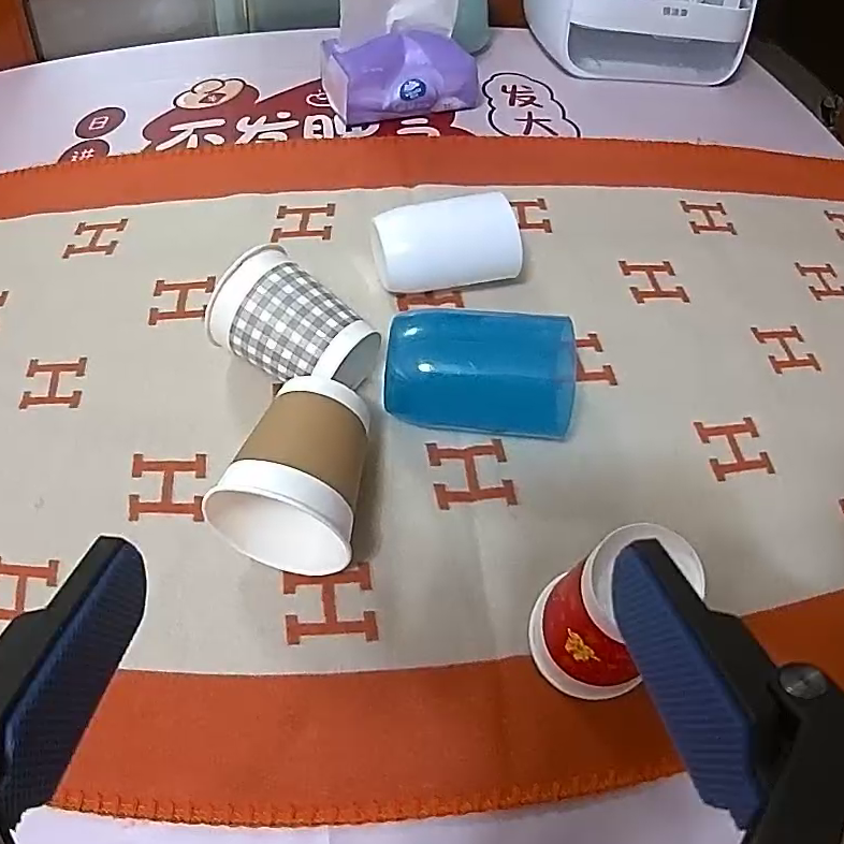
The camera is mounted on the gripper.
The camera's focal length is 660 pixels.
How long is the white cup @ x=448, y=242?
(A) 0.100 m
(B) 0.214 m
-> A
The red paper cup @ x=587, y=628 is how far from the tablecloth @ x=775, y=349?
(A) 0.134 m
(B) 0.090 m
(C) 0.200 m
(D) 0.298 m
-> D
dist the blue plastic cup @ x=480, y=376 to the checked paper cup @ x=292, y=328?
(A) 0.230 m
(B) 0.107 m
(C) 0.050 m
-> B
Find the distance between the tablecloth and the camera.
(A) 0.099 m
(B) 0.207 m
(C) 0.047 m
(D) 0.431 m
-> D
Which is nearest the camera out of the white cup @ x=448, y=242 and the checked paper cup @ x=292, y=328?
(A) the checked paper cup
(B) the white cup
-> A
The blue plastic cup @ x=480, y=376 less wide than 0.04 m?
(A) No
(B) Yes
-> A
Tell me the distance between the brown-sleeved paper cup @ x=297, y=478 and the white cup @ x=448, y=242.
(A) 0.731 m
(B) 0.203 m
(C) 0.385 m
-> B
